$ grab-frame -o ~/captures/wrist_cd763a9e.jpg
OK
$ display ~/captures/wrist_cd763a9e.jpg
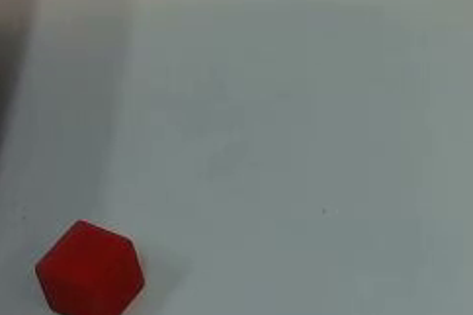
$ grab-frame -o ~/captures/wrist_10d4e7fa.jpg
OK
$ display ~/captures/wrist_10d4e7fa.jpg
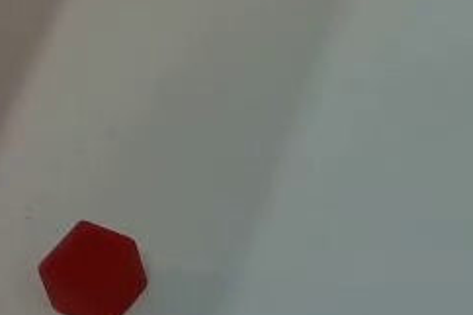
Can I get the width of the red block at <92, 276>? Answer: 3.9 cm
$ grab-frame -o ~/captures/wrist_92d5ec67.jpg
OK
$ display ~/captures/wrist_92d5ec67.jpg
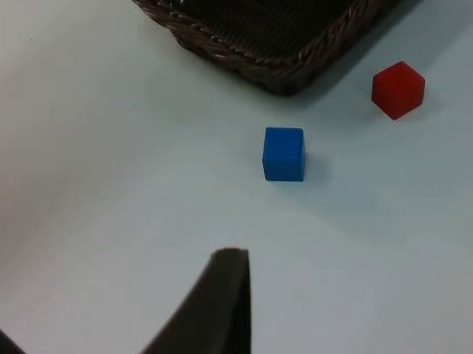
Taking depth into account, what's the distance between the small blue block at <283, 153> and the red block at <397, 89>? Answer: 10.7 cm
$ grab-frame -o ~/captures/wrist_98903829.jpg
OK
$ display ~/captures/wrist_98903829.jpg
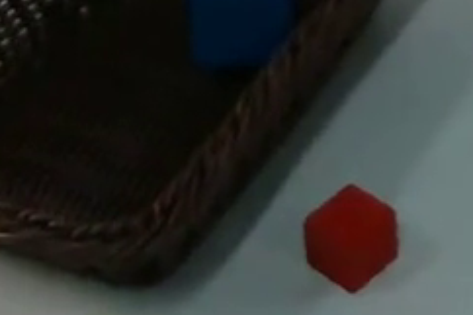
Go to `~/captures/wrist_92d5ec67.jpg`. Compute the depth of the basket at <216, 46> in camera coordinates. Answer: 49.4 cm
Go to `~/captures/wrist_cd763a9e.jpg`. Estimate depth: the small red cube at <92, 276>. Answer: 47.9 cm
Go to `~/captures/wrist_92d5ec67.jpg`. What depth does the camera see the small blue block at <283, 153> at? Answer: 45.8 cm
